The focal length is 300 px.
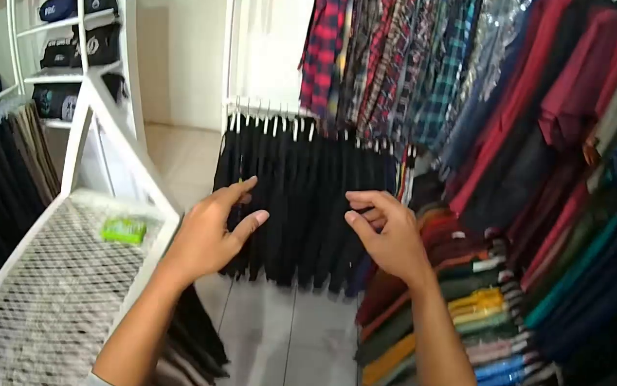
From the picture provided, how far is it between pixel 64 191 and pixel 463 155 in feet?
3.777

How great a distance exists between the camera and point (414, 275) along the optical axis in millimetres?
356

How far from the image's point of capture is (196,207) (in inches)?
14.04

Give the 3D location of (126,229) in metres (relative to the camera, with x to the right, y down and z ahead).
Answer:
(-0.386, 0.080, 0.552)

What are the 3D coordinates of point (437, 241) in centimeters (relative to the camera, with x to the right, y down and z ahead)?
(51.8, 19.3, 111.5)

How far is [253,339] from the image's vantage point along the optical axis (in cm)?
149.8

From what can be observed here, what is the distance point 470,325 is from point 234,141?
3.786 ft

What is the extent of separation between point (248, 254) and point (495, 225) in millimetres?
1170

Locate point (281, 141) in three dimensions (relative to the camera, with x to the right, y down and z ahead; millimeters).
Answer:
(-115, -225, 1294)

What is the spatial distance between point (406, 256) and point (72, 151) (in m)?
0.725

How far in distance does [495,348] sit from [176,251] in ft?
2.780

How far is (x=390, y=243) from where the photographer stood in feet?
1.223

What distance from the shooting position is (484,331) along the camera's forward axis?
0.704 metres

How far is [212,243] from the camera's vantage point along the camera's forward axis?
34.1 centimetres

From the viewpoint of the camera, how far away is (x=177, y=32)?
223.6 centimetres

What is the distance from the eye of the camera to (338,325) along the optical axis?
5.258 ft

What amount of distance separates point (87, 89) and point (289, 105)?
942 mm

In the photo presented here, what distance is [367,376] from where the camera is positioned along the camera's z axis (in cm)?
122.6
